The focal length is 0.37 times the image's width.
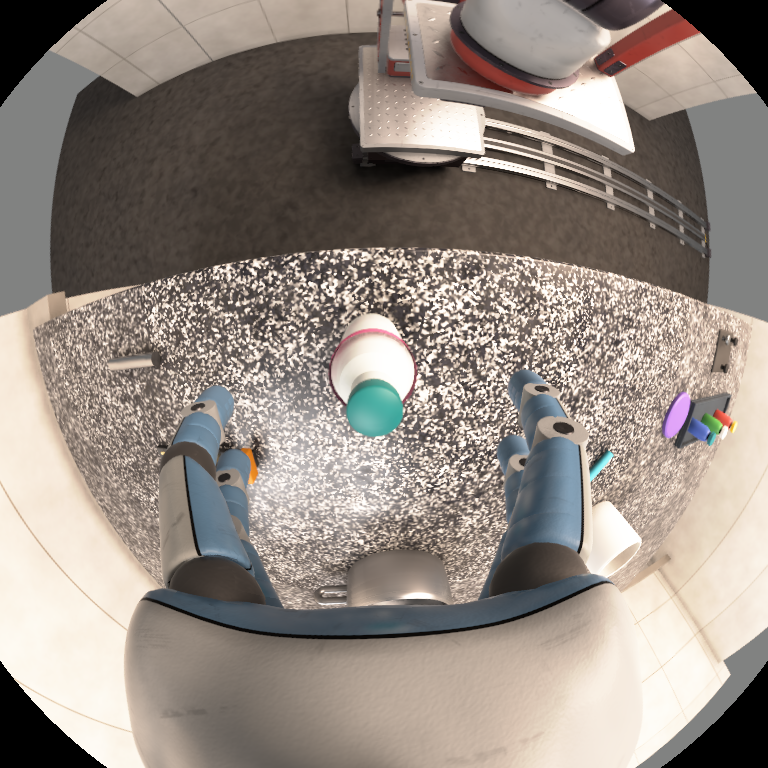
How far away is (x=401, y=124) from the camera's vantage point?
627 millimetres

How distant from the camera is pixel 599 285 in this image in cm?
29.1

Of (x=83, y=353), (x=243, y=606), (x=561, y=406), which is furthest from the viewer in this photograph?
(x=83, y=353)

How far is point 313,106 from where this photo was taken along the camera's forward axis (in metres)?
0.769

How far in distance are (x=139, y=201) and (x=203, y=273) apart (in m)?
1.377

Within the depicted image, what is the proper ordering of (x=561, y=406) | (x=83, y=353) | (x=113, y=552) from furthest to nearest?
(x=113, y=552) → (x=83, y=353) → (x=561, y=406)

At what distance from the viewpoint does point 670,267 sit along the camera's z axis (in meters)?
1.053

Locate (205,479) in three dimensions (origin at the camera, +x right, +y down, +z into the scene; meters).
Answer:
(-0.046, 0.024, 0.060)

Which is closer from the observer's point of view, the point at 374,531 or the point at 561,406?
the point at 561,406

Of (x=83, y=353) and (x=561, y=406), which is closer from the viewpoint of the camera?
(x=561, y=406)

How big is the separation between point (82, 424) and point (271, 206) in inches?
39.79

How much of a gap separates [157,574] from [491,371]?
97.5cm

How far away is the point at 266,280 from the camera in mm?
276

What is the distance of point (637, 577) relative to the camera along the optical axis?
2.832ft

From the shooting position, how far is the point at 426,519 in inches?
16.25

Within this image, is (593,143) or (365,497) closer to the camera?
(365,497)

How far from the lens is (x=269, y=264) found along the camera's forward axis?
0.884ft

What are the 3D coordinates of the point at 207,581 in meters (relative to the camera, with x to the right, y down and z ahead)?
(-0.029, 0.033, 0.033)

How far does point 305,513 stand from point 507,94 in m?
0.644

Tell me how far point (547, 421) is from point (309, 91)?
147.7cm

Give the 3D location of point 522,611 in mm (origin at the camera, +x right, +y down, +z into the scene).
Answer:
(18, 30, 26)

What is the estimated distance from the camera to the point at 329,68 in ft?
2.241

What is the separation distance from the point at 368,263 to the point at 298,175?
3.273 ft
